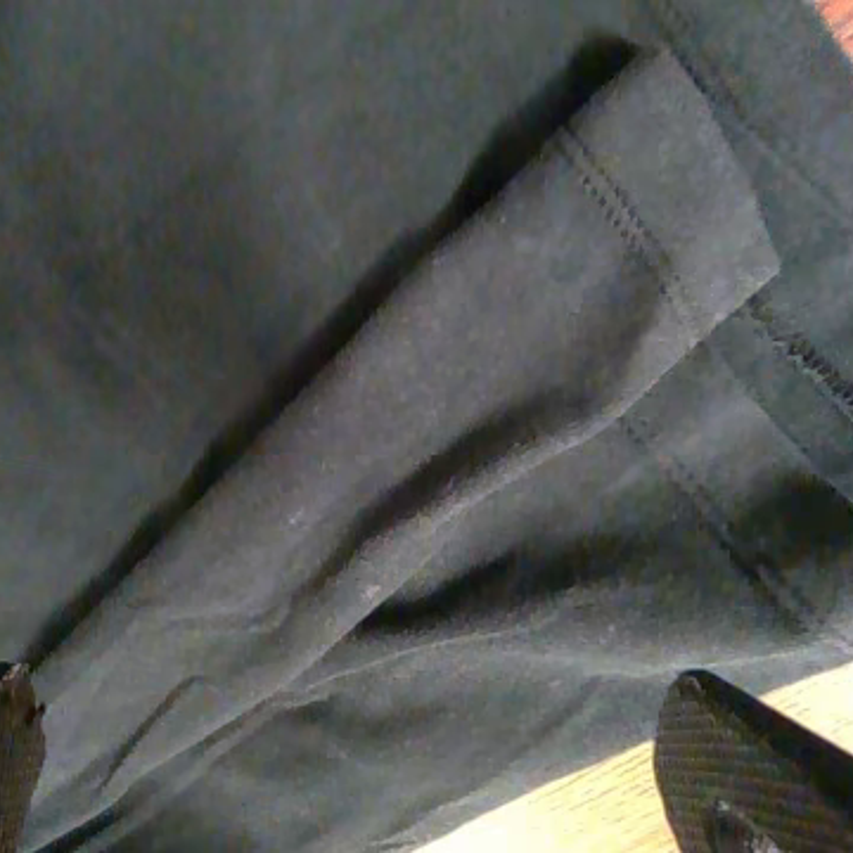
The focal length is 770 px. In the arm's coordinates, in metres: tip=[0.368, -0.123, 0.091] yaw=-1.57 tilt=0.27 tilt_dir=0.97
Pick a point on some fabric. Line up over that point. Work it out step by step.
Fabric: pixel (363, 370)
Going straight down, the gripper lands at: (436, 471)
Gap right in the picture ≈ -0.018 m
Gap up in the picture ≈ 0.023 m
Picture right, in the arm's axes = (cos(yaw), sin(yaw)) = (cos(-1.57), sin(-1.57)) = (0.001, -1.000)
Picture up, in the arm's axes = (-sin(yaw), cos(yaw)) = (1.000, 0.001)
Move = gap right × picture right + gap up × picture up = -0.018 × (0.001, -1.000) + 0.023 × (1.000, 0.001) = (0.023, 0.018) m
New position = tip + move = (0.368, -0.123) + (0.023, 0.018) = (0.391, -0.105) m
Distance to move = √(0.023² + 0.018²) = 0.029 m
Already lined up (within 0.02 m)? 0.029 ≥ 0.02, so no
